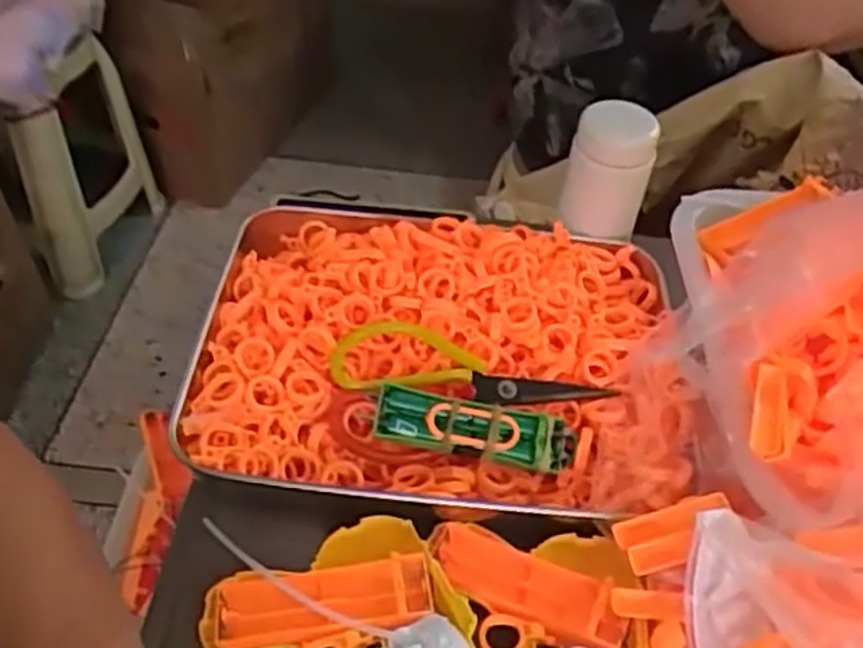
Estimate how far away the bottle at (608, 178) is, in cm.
61.7
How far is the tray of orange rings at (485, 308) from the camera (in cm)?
54.3
